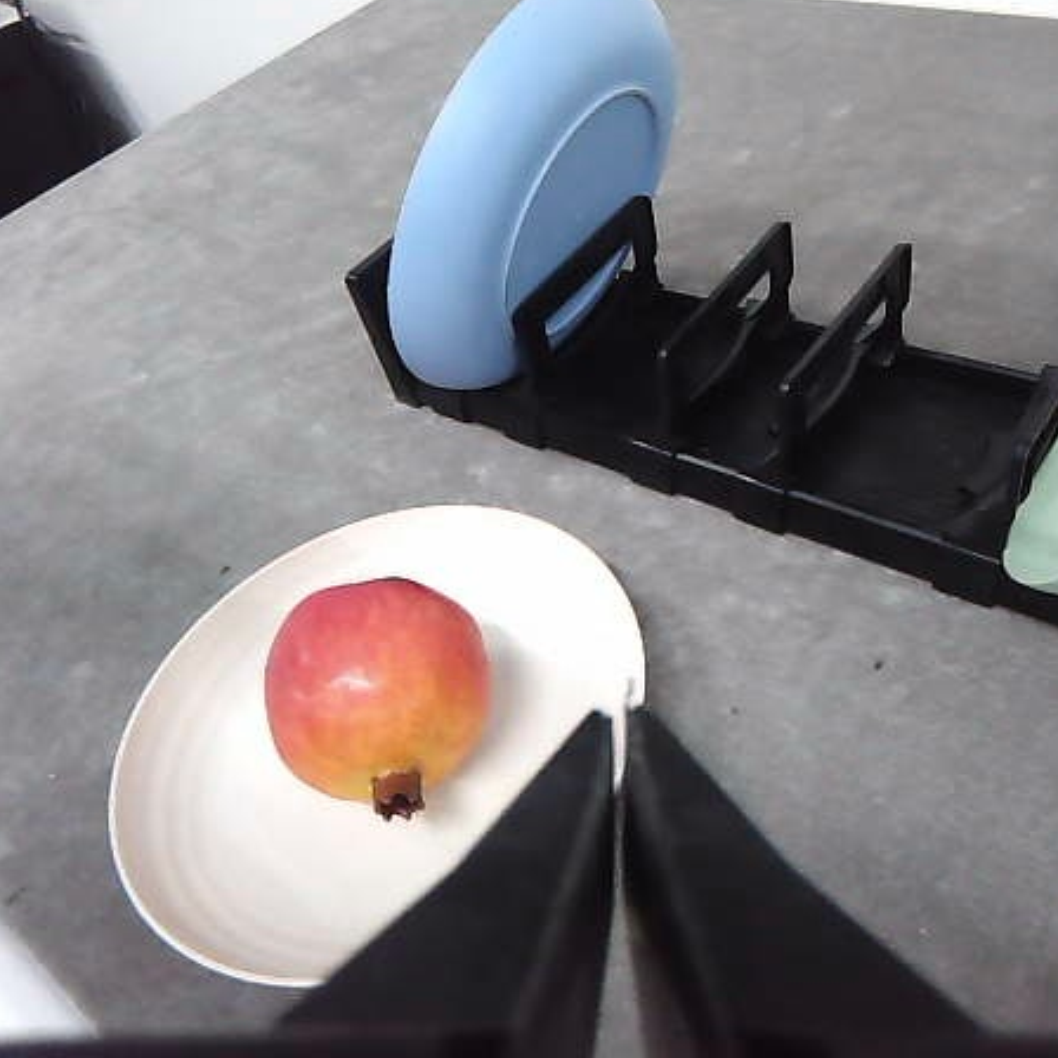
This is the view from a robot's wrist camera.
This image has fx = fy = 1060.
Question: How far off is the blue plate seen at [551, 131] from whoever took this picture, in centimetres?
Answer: 41.8

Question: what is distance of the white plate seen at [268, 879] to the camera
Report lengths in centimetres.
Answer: 37.1

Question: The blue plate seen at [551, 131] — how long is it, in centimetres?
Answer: 18.0

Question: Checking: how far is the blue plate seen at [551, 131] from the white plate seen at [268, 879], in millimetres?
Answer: 295

